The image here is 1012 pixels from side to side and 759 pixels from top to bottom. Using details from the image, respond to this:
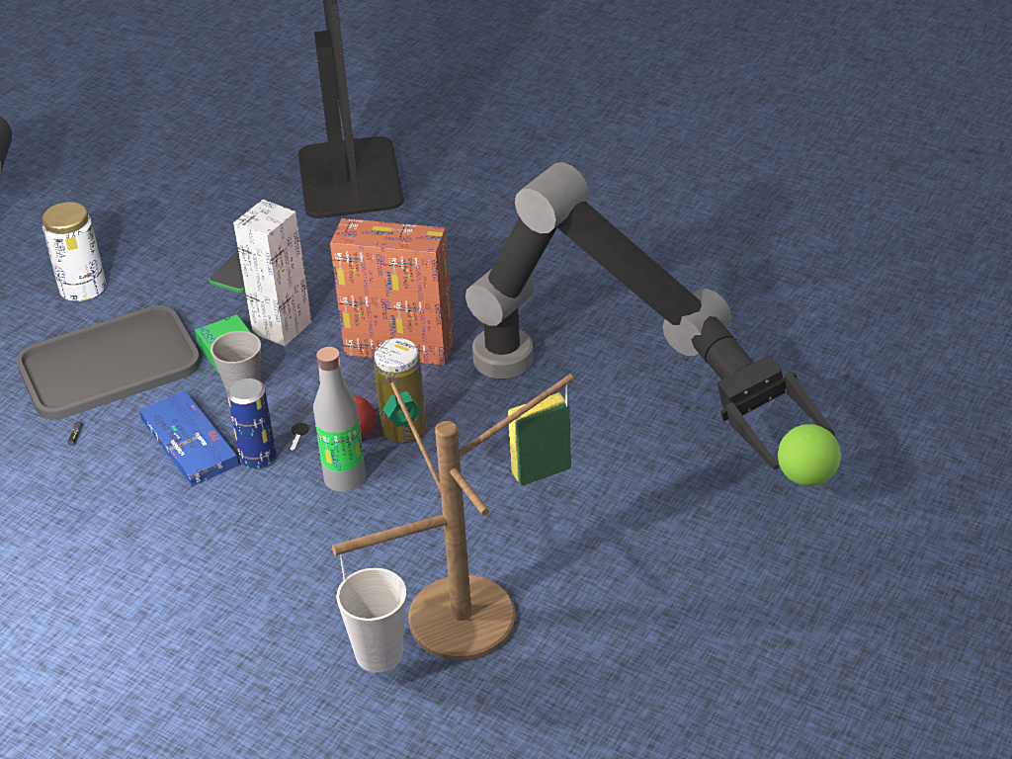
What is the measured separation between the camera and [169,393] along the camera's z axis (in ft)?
8.651

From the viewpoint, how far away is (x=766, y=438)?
8.245 ft

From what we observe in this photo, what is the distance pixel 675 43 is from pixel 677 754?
1.669 m

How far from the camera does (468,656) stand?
7.277 feet

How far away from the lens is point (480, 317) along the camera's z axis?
2.576m

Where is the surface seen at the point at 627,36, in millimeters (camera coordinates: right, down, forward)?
(236, -668, 3381)

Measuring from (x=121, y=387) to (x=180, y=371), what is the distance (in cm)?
9.2

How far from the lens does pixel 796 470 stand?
2308 mm

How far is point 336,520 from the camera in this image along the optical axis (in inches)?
95.35

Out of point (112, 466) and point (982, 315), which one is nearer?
point (112, 466)

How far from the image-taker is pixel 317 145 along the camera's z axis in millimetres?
3114

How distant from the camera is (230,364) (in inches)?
101.06

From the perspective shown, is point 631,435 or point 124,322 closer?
point 631,435

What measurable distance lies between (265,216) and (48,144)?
0.761 meters

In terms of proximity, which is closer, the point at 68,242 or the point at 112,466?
the point at 112,466

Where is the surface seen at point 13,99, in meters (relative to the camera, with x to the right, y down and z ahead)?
(-0.934, -0.531, 3.292)

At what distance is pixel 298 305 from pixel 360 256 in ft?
0.652
